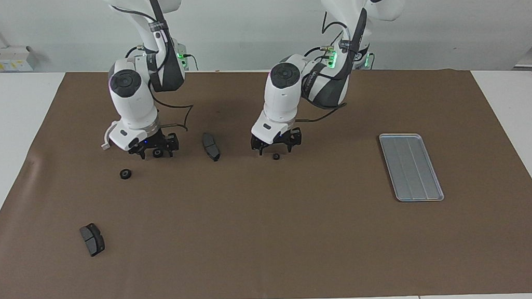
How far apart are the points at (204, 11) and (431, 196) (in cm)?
140.7
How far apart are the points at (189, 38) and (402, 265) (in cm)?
157.9
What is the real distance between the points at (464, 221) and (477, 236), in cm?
4.5
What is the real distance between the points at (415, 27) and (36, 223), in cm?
202.0
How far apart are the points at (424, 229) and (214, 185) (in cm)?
61.1
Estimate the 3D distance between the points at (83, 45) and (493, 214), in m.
2.105
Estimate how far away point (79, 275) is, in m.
0.804
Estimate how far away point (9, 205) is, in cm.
90.3
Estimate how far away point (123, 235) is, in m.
0.862
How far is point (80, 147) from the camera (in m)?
1.025
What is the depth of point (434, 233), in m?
0.884
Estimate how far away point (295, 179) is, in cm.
97.3
